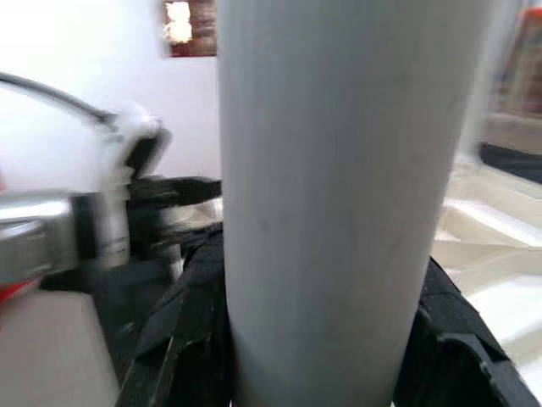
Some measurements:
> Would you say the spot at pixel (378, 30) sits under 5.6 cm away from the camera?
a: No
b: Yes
b
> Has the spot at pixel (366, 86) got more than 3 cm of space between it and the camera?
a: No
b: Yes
b
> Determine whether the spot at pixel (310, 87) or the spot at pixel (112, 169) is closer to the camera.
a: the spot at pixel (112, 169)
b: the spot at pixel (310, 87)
b
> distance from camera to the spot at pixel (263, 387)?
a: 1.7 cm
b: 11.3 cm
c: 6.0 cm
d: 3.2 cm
c
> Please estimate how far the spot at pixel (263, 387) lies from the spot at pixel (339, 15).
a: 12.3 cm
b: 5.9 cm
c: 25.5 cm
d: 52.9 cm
b
